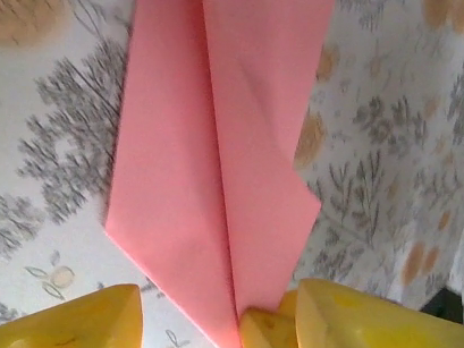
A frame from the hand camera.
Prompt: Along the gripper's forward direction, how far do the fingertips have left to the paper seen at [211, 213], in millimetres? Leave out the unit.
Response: 82

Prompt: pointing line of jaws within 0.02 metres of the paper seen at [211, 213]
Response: No.

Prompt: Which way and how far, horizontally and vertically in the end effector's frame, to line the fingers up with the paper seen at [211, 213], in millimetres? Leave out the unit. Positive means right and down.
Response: [-2, 35]

